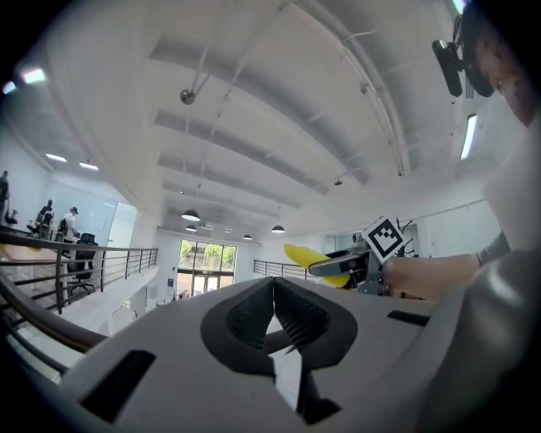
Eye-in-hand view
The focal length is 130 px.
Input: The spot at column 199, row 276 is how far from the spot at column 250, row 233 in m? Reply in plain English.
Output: Roughly 3.77 meters.
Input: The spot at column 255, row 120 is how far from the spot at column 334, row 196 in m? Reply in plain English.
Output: Roughly 3.82 meters.
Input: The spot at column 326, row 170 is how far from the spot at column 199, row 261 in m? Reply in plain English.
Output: Roughly 7.26 meters.
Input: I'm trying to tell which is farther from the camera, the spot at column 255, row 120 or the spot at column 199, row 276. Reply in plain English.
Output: The farther one is the spot at column 199, row 276.
